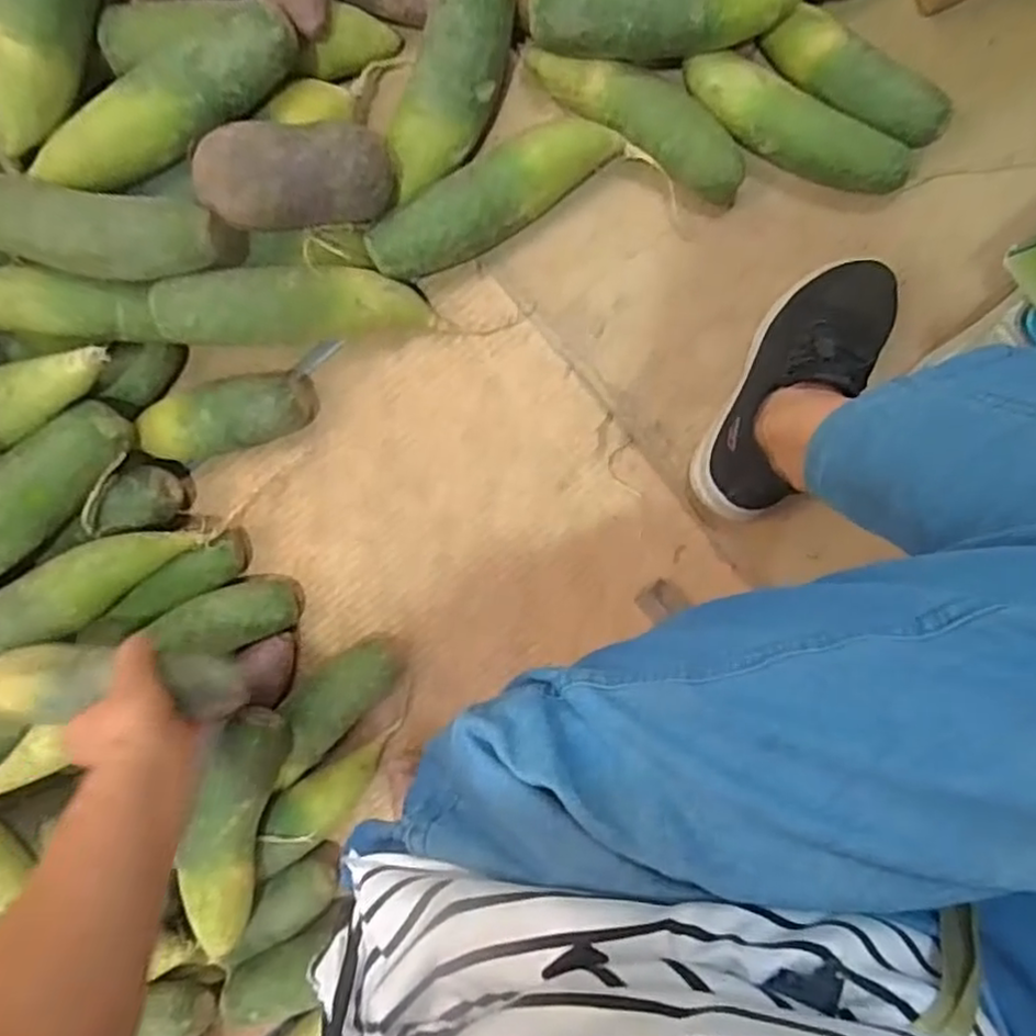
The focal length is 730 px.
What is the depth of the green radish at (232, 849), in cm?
57.3
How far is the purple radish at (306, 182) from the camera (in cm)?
52.7
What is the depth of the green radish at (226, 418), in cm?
59.2
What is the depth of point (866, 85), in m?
0.56
